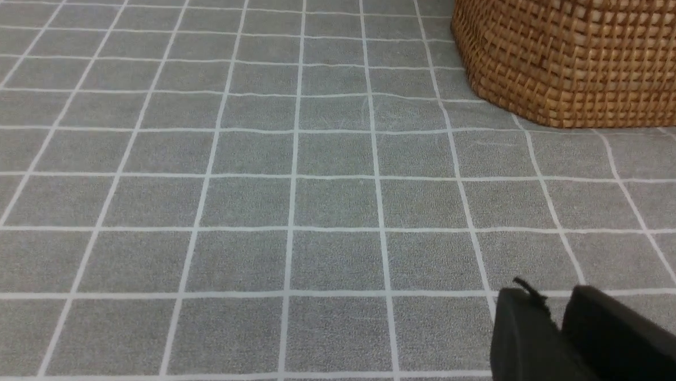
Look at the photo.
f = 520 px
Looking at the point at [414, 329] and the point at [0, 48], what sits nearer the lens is the point at [414, 329].
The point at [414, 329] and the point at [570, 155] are 163mm apart.
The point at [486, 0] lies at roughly 340mm from the camera.
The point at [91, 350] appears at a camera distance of 214mm.
